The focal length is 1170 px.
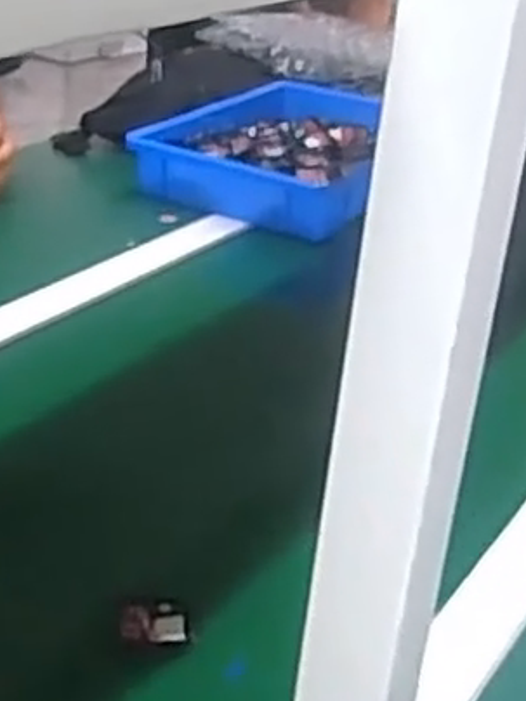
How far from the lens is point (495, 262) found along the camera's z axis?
0.415m

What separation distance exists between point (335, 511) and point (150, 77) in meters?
1.042

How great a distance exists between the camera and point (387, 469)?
43.6 cm

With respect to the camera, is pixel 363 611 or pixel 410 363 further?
pixel 363 611

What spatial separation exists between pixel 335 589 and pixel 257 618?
0.184 metres

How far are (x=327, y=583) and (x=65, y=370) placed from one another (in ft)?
1.895

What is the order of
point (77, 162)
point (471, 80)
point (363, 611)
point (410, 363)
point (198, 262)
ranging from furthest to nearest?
point (77, 162) → point (198, 262) → point (363, 611) → point (410, 363) → point (471, 80)

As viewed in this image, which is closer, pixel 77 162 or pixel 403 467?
pixel 403 467

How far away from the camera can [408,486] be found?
1.424ft

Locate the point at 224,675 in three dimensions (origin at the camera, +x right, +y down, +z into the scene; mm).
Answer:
(-19, 163, 601)

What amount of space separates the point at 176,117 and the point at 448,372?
100.7cm

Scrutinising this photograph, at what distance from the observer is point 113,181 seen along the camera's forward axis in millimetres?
1334

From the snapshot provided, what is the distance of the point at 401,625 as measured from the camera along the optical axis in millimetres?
461

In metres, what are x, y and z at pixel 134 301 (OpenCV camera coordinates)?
(-0.114, -0.044, 1.034)

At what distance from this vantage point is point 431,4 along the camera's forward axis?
1.202 feet

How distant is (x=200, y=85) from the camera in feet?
4.638

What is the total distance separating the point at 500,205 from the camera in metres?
0.401

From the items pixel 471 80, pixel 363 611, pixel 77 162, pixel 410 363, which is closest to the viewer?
pixel 471 80

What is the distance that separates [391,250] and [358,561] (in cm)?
12.7

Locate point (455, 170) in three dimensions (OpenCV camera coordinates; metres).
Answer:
(0.063, -0.059, 0.382)

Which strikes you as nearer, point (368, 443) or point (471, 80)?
point (471, 80)

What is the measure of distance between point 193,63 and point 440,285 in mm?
1082

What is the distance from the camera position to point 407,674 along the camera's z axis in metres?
0.484
